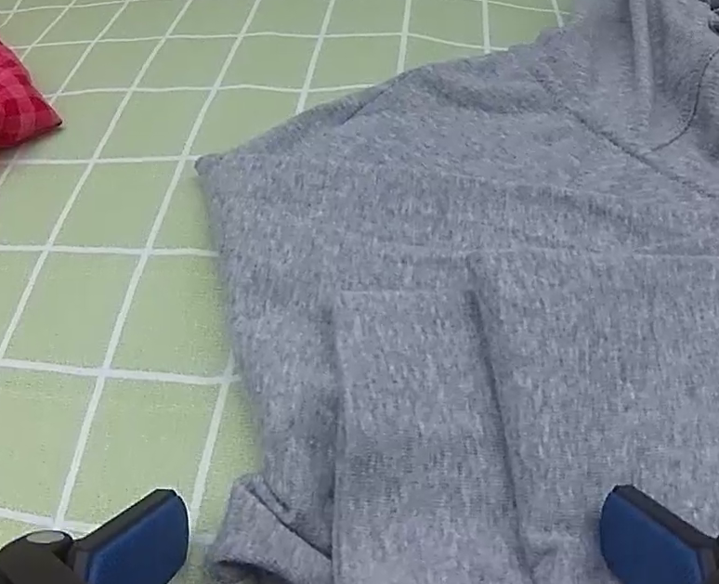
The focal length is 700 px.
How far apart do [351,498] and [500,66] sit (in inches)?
7.51

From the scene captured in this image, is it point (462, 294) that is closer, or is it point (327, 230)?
point (462, 294)

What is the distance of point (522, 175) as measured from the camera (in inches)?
9.04

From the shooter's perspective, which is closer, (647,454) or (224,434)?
(647,454)

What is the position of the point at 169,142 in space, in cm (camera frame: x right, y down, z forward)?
(-7.3, -5.8, 25.7)

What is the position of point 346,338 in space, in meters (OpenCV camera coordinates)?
(-0.003, 0.012, 0.175)

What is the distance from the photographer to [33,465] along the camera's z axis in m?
0.17

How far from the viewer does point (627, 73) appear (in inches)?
10.15

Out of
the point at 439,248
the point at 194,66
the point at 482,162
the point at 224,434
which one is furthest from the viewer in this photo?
the point at 194,66

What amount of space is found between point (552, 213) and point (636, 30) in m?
0.12

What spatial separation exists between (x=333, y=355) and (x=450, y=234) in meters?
0.06

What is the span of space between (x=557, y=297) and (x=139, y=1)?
0.29m

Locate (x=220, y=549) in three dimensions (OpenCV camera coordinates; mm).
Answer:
(-30, 55, 140)

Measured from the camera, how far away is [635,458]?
15.0 centimetres

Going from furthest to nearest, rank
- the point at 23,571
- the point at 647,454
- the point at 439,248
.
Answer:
the point at 439,248 → the point at 647,454 → the point at 23,571

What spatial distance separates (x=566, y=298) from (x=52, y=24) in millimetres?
312

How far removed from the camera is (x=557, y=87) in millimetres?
252

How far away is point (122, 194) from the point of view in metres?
0.24

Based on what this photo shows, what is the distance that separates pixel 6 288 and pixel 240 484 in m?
0.12

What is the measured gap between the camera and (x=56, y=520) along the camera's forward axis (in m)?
0.16

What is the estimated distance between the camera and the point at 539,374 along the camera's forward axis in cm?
16.3

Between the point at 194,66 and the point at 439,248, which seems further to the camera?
the point at 194,66

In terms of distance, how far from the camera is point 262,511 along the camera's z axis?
145 millimetres
